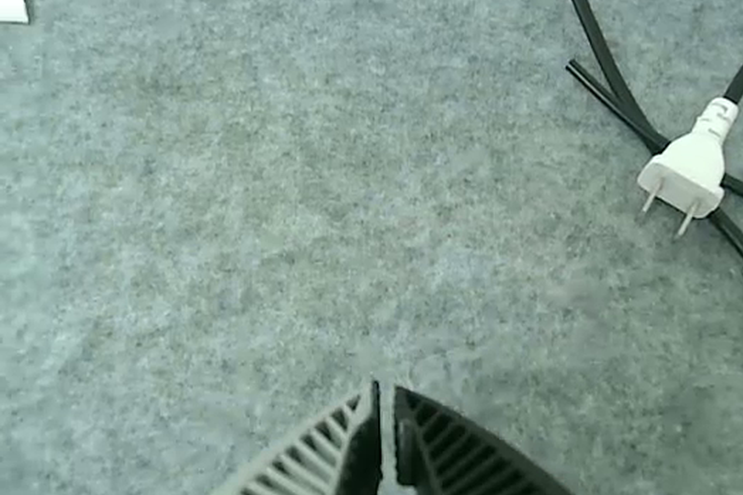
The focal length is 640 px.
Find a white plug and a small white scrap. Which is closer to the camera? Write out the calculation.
White plug: at (685, 172), depth ≈ 19.2 cm
Small white scrap: at (14, 12), depth ≈ 25.3 cm
Comparison: 19.2 < 25.3
Answer: white plug
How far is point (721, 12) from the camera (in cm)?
24.2
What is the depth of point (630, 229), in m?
0.206
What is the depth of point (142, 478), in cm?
17.9
